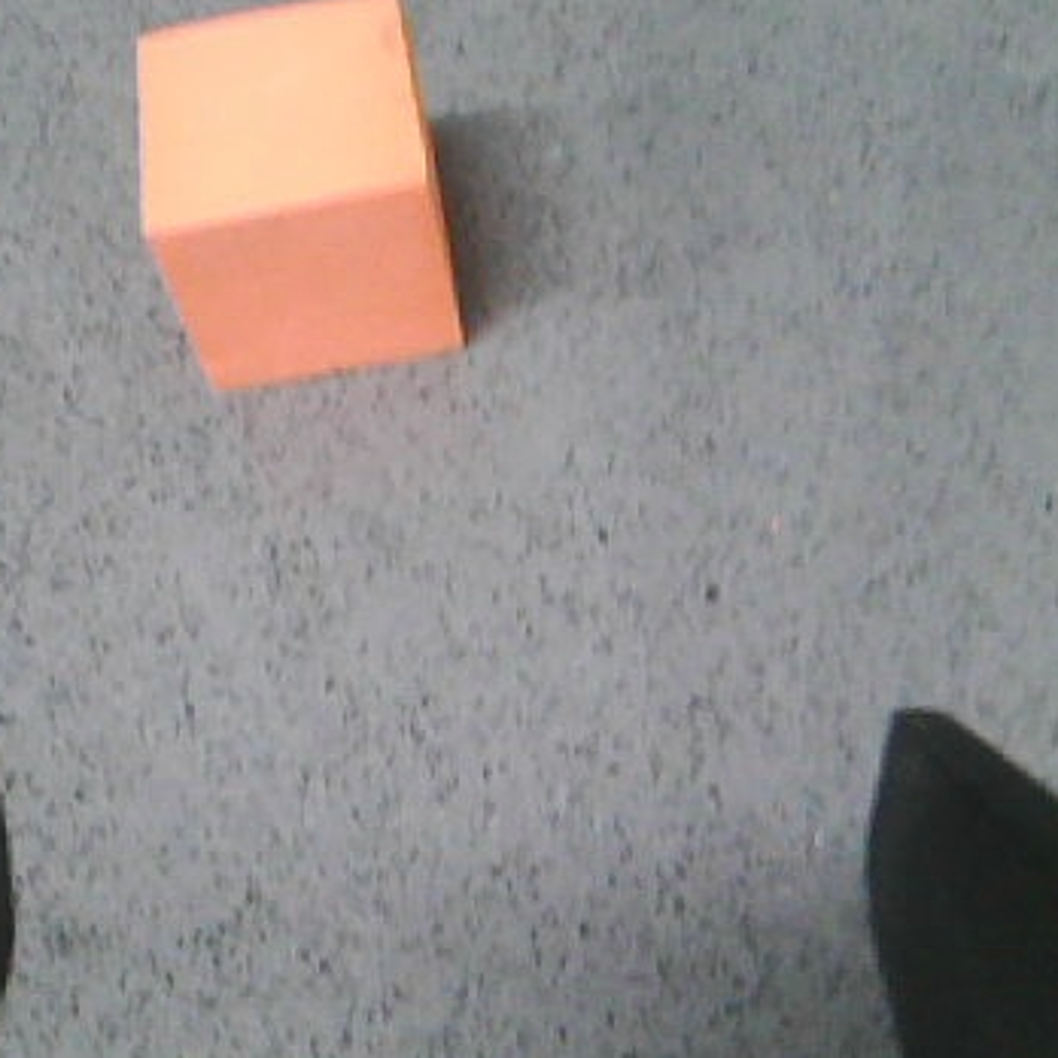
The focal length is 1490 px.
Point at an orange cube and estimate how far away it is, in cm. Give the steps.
Position in the image: (293, 211)
Opposite edges: (258, 9), (318, 372)
Size in pixels = √((318 − 258)² + (372 − 9)²) = 368 px
Physical size ≈ 8.4 cm
Distance from the camera = focal length × physical size ÷ size in pixels = 1490 × 8.4 ÷ 368 = 34.0 cm
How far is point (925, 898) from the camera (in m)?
0.105
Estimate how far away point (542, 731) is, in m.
0.304
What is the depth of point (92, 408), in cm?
36.4
